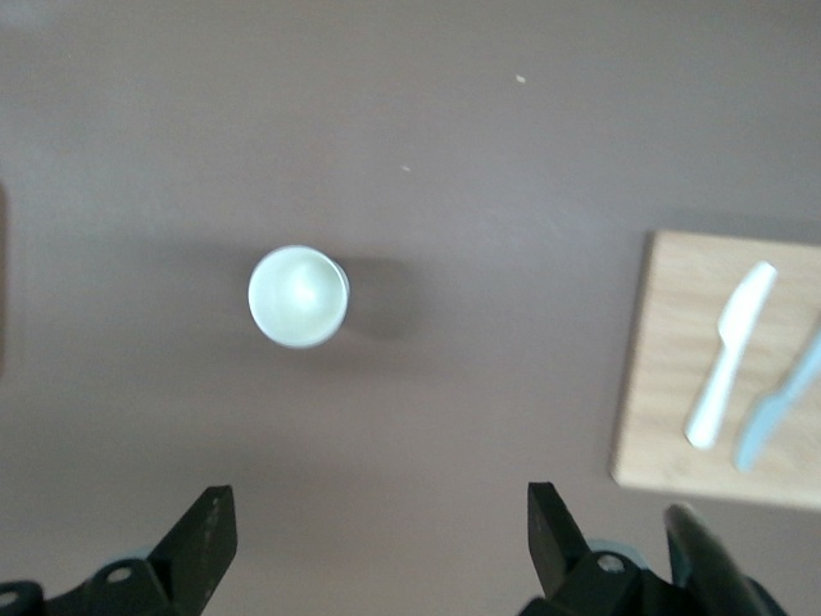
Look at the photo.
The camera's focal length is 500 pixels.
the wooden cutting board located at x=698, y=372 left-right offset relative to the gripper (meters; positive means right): 0.272
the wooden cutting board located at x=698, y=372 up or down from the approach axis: down
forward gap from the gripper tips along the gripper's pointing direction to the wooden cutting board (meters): 0.279
